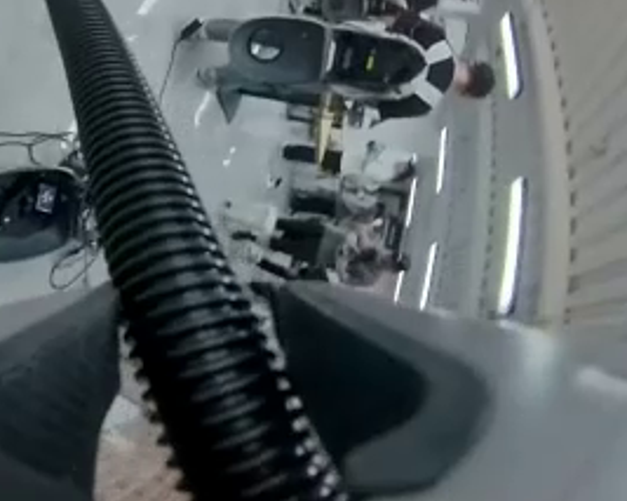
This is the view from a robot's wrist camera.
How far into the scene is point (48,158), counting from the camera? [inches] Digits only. 35.7
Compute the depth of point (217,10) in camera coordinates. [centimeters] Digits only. 167.0
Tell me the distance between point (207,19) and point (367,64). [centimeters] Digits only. 91.1
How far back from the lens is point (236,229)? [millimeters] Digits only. 3001
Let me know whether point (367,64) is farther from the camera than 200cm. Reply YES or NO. NO
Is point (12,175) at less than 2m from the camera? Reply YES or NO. YES
